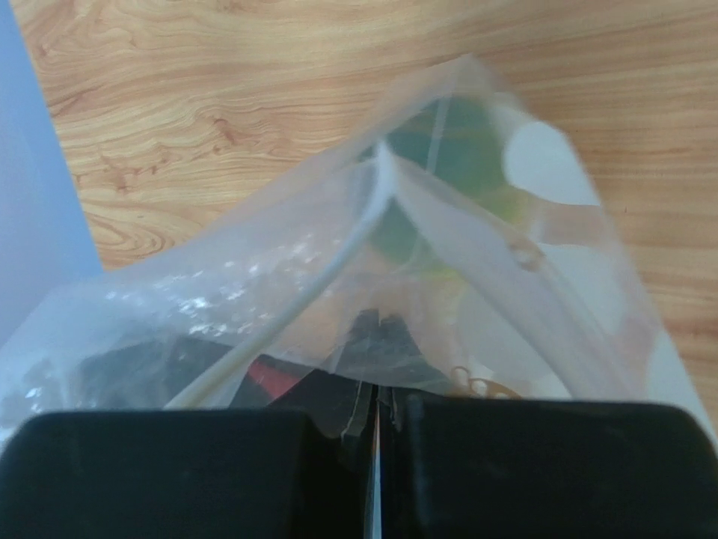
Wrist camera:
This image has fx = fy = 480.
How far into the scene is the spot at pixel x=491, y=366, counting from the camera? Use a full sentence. The estimated depth of the spot at pixel x=491, y=366 from the camera is 223mm.
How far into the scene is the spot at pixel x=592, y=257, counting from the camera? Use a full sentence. The estimated depth of the spot at pixel x=592, y=257 from the camera is 207mm.
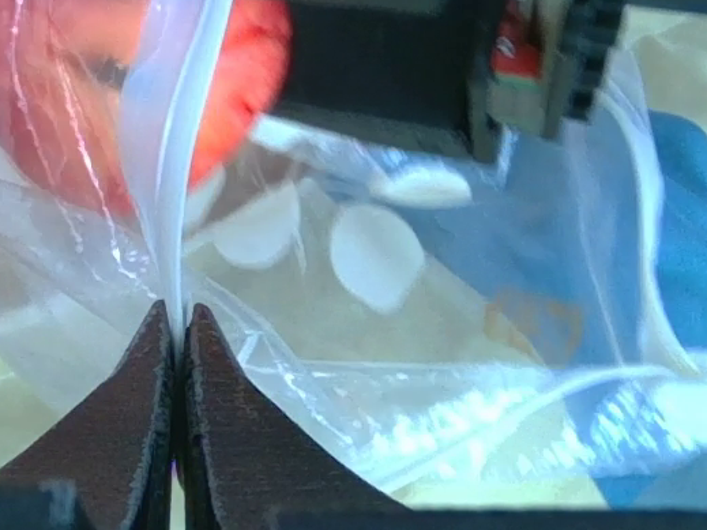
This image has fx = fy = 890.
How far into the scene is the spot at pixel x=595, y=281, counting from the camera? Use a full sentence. The estimated depth of the spot at pixel x=595, y=281 from the camera is 354mm.
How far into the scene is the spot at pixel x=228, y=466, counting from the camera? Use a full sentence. The estimated depth of the spot at pixel x=228, y=466 from the camera is 83mm.
